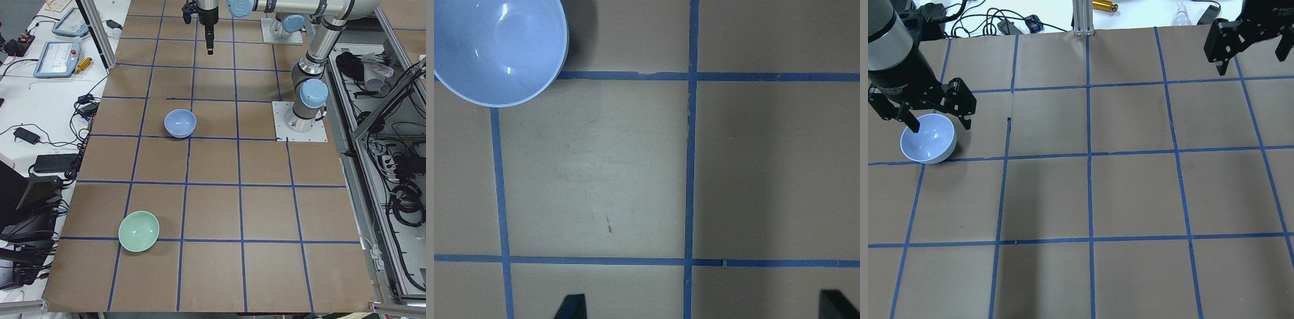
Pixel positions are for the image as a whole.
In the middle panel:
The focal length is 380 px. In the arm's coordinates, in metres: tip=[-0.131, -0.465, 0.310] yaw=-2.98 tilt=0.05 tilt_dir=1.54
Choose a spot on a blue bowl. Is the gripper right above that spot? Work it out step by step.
Blue bowl: at (494, 36)
Spot straight below the gripper: (684, 169)
Error right in the picture ≈ -0.212 m
Error up in the picture ≈ 0.160 m
Picture right, in the arm's axes = (cos(yaw), sin(yaw)) = (cos(-2.98), sin(-2.98)) = (-0.987, -0.161)
Picture up, in the arm's axes = (-sin(yaw), cos(yaw)) = (0.161, -0.987)
Move = error right × picture right + error up × picture up = -0.212 × (-0.987, -0.161) + 0.160 × (0.161, -0.987) = (0.235, -0.124) m
New position = tip + move = (-0.131, -0.465) + (0.235, -0.124) = (0.104, -0.589) m
Distance to move = √(0.235² + (-0.124)²) = 0.266 m
Lined up (within 0.02 m)? 0.266 ≥ 0.02, so no
